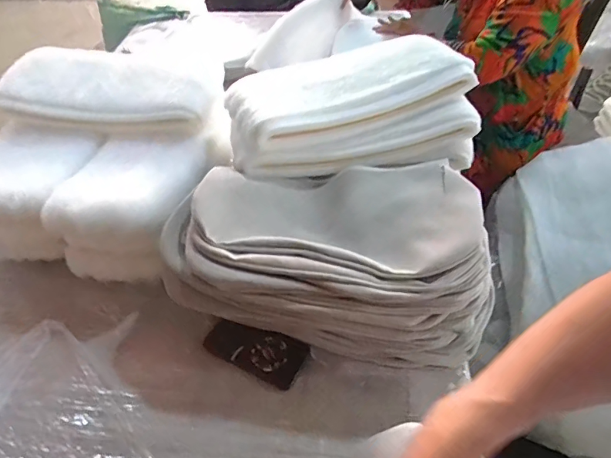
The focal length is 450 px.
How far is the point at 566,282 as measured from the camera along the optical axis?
1.006 meters

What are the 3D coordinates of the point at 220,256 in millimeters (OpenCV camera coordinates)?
(-123, 39, 647)

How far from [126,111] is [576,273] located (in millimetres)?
1032

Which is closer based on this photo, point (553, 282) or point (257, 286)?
point (257, 286)

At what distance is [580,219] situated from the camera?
1.119m

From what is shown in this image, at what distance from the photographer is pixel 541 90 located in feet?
4.082

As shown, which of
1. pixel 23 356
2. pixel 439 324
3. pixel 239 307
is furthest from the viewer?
pixel 23 356

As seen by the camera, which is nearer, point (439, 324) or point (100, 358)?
point (439, 324)

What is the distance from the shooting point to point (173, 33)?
58.01 inches

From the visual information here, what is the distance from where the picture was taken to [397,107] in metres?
0.831

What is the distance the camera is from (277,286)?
0.631 metres

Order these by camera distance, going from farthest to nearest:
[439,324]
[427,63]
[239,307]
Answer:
[427,63] > [239,307] > [439,324]

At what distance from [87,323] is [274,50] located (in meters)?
0.852

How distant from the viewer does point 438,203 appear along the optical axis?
0.692 meters

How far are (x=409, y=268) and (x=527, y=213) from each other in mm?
726

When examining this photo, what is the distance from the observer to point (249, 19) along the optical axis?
5.365 ft

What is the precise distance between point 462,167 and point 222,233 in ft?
1.631

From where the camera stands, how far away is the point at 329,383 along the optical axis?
672 mm

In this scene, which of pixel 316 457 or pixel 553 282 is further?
pixel 553 282

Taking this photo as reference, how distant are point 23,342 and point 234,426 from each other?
0.397 meters

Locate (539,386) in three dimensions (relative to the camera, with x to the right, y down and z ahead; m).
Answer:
(0.181, 0.123, 0.348)

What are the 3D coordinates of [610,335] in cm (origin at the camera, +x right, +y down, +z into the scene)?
(22.2, 7.8, 32.7)

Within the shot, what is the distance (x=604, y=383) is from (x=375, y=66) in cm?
70.0
